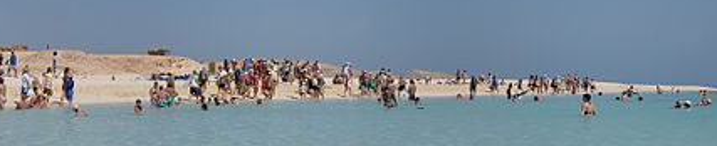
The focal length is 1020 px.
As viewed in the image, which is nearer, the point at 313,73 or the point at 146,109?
the point at 146,109

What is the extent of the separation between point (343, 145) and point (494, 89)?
55.7 m

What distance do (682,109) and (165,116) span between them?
85.9 ft

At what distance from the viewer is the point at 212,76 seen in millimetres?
67218

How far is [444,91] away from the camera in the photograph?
248 feet

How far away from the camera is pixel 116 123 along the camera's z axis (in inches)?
1125

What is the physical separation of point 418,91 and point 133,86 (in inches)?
956

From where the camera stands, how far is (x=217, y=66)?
2704 inches

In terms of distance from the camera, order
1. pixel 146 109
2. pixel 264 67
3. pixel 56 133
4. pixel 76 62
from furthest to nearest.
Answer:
pixel 76 62
pixel 264 67
pixel 146 109
pixel 56 133

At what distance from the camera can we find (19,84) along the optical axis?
4687cm

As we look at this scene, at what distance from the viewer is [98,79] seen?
57.1 metres

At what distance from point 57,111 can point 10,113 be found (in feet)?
7.33

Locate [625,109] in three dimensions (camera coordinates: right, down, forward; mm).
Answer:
(11832, 1647, 46666)

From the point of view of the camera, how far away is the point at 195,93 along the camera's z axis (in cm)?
4501

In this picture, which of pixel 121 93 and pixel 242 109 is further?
pixel 121 93

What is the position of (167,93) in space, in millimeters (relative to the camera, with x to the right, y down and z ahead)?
(-7541, 796, 39710)

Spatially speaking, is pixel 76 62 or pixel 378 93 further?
pixel 76 62

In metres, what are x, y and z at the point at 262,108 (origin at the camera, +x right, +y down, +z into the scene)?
(-3.93, 1.45, 41.60)

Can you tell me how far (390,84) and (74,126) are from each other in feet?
69.7

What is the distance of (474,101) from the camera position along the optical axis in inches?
2232

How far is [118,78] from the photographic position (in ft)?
200

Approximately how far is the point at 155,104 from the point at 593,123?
16639mm

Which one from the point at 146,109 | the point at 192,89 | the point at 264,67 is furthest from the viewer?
the point at 264,67
